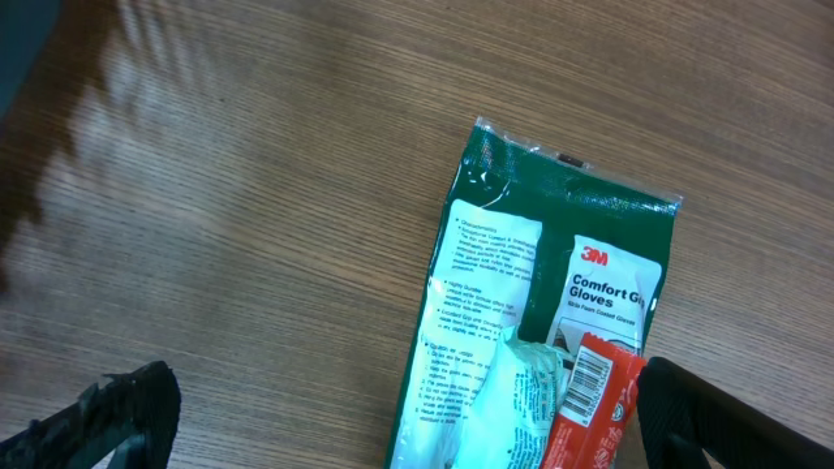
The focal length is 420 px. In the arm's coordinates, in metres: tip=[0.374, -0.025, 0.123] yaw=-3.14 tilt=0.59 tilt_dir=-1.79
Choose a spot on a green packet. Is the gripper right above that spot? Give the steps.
Green packet: pixel (549, 265)
Where the gripper would land: (378, 327)
Error right in the picture ≈ 0.091 m
Error up in the picture ≈ 0.034 m
Picture right, in the arm's axes = (cos(yaw), sin(yaw)) = (cos(-3.14), sin(-3.14)) = (-1.000, -0.002)
Picture up, in the arm's axes = (-sin(yaw), cos(yaw)) = (0.002, -1.000)
Move = error right * picture right + error up * picture up = 0.091 * (-1.000, -0.002) + 0.034 * (0.002, -1.000) = (-0.091, -0.034) m
Target = tip + move = (0.374, -0.025) + (-0.091, -0.034) = (0.283, -0.059) m
Length of the move = sqrt((-0.091)^2 + (-0.034)^2) = 0.097 m
Lined up (within 0.02 m)? 0.097 >= 0.02, so no
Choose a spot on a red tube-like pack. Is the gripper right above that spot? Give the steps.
Red tube-like pack: pixel (601, 399)
Where the gripper would land: (378, 327)
Error right in the picture ≈ 0.097 m
Error up in the picture ≈ -0.027 m
Picture right, in the arm's axes = (cos(yaw), sin(yaw)) = (cos(-3.14), sin(-3.14)) = (-1.000, -0.002)
Picture up, in the arm's axes = (-sin(yaw), cos(yaw)) = (0.002, -1.000)
Move = error right * picture right + error up * picture up = 0.097 * (-1.000, -0.002) + (-0.027) * (0.002, -1.000) = (-0.097, 0.027) m
Target = tip + move = (0.374, -0.025) + (-0.097, 0.027) = (0.277, 0.002) m
Length of the move = sqrt((-0.097)^2 + 0.027^2) = 0.101 m
Lined up (within 0.02 m)? 0.101 >= 0.02, so no
